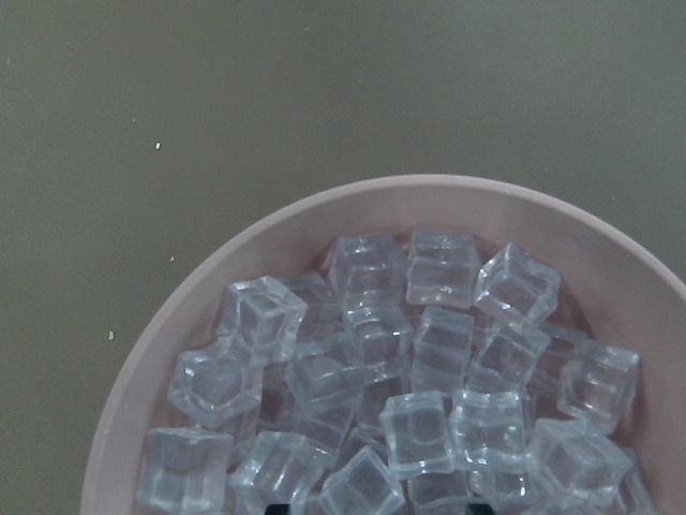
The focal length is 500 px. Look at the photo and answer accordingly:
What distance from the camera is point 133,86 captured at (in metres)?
0.264

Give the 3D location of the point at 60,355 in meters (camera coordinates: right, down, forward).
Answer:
(-0.136, 0.046, 0.239)

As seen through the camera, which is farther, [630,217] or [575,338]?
[630,217]

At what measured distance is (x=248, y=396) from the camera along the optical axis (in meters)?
0.174

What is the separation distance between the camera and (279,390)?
0.606 ft

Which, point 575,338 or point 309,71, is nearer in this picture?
point 575,338

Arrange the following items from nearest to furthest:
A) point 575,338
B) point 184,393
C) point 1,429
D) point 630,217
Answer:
point 184,393 < point 575,338 < point 1,429 < point 630,217

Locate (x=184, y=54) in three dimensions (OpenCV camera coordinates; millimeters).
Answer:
(-85, -111, 267)

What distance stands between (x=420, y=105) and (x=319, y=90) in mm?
54

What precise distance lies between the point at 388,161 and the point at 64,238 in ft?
0.550

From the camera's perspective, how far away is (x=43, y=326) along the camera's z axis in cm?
24.1

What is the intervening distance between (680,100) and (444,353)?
202mm

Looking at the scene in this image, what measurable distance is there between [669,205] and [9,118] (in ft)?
1.132

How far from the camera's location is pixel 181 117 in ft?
0.856

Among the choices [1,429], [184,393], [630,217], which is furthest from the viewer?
[630,217]

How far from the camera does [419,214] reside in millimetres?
180

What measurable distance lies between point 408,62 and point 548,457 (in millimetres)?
202

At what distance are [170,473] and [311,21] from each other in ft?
0.756

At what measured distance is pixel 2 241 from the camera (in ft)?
0.815

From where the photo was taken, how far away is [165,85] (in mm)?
264

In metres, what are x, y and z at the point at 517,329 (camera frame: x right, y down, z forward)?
(0.065, 0.026, 0.186)

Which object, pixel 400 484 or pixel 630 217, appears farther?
pixel 630 217

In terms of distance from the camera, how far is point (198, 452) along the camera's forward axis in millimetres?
164
